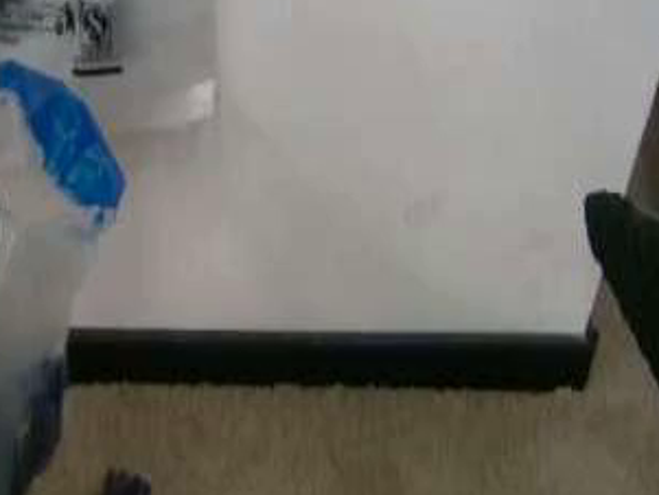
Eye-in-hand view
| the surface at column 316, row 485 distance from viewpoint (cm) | 63.8 |
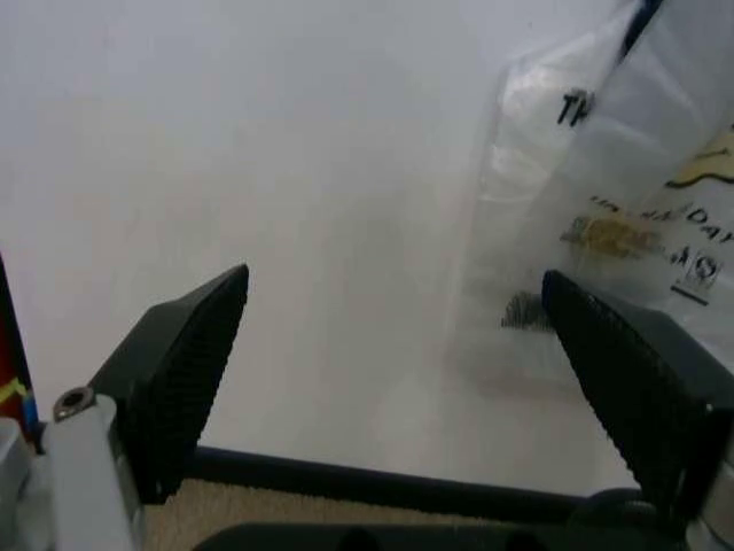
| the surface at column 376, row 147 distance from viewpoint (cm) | 45.2 |
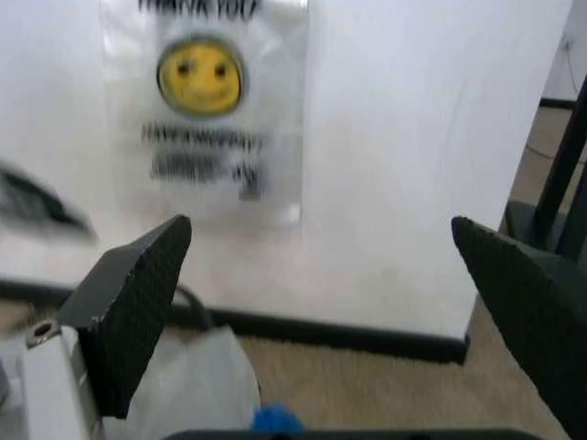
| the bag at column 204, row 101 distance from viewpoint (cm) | 47.7 |
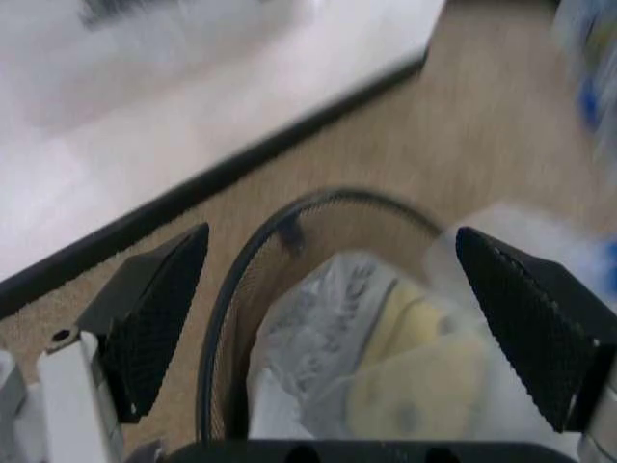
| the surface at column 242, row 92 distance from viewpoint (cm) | 39.8 |
